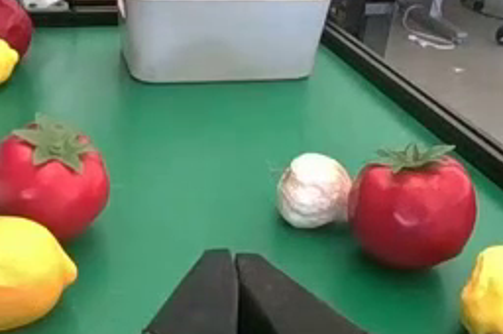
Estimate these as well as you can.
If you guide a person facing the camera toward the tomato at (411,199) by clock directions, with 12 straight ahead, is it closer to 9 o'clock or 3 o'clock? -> 9 o'clock
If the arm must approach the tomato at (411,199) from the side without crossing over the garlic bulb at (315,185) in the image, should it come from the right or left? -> right
